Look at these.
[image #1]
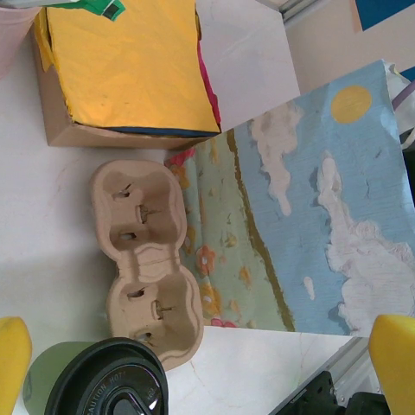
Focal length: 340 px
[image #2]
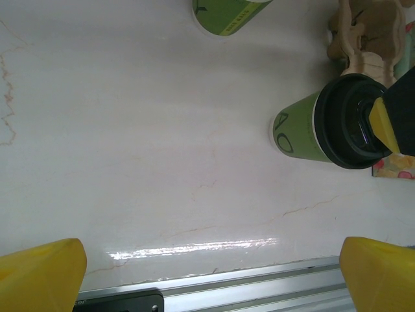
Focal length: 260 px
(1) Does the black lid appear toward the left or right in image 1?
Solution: left
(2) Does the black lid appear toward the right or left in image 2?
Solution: right
